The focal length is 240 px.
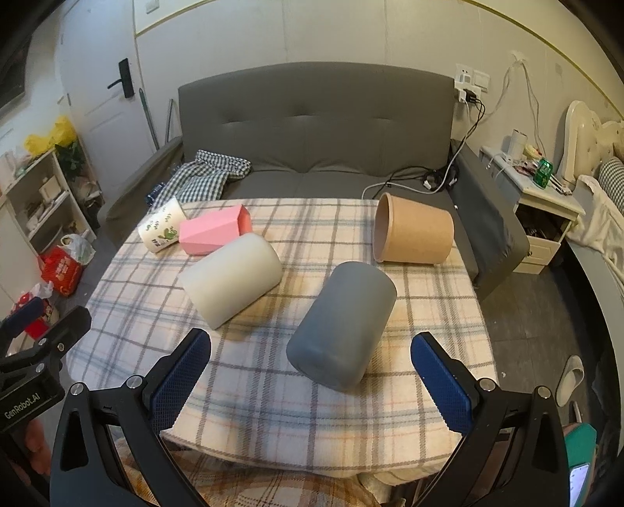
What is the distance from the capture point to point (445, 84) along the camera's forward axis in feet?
1.955

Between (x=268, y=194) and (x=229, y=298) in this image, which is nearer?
(x=229, y=298)

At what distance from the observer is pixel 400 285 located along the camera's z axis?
281 millimetres

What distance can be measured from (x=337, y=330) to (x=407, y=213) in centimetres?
15.8

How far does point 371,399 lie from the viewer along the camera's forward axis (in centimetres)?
19.2

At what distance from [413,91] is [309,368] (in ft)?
3.003

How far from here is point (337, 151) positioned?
84.9 centimetres

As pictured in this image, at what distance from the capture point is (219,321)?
226 mm

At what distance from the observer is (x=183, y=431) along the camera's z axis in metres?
0.165

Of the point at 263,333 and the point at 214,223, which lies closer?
the point at 263,333

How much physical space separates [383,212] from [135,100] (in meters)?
1.453

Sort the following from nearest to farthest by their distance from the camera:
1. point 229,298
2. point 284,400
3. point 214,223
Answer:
point 284,400 < point 229,298 < point 214,223

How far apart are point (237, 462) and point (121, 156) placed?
177.6cm

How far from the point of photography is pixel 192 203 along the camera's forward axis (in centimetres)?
43.3

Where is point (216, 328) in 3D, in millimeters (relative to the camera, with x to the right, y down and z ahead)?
(-108, 76, 250)

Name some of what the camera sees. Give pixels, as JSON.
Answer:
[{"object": "nightstand", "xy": [542, 211]}]

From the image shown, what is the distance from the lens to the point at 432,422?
0.545ft

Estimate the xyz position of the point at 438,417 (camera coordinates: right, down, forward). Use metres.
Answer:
(0.120, 0.148, 0.169)
